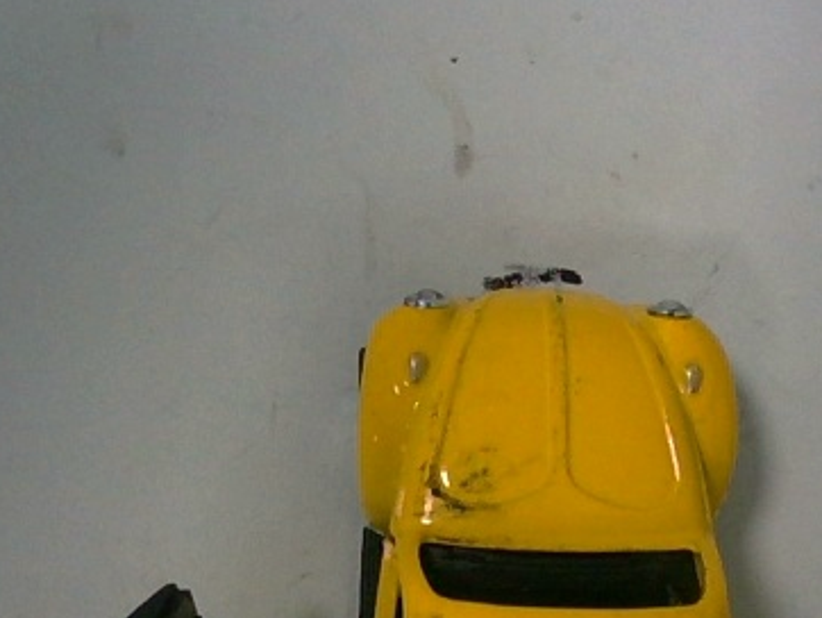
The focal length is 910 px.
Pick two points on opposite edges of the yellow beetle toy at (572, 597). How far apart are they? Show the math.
Physical size ≈ 4.5 cm
Edges: (359, 597), (730, 597)
Size in the image = 730 − 359 = 371 px
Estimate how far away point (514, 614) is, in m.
0.092
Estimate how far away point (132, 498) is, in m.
0.127
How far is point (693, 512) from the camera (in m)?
0.101
